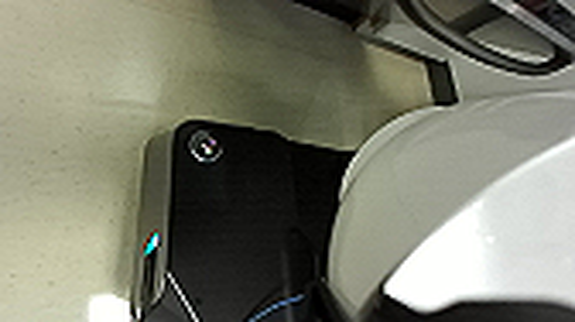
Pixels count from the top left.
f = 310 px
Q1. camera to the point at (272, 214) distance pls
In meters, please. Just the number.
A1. 0.537

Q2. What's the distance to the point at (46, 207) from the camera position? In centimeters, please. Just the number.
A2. 63.6

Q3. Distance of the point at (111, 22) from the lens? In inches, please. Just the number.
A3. 31.5

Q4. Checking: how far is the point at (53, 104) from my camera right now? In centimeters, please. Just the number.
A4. 69.3

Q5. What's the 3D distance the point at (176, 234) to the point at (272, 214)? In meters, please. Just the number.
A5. 0.160

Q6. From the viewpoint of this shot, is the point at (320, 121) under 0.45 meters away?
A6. no

